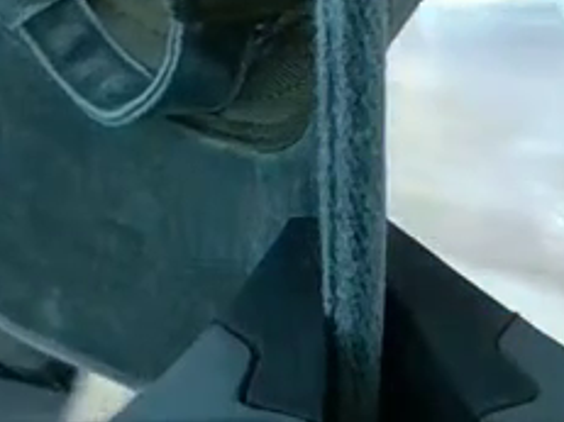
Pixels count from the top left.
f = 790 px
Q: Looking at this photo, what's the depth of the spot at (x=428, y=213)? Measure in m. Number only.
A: 0.530
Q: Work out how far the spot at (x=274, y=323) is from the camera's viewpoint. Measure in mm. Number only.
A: 76
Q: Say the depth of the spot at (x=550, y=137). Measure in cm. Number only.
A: 48.3
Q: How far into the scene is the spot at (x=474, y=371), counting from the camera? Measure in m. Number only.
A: 0.067
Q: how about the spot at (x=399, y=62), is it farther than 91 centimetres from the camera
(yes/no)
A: no
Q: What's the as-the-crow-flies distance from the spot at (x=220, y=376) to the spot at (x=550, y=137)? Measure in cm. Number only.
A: 45.2
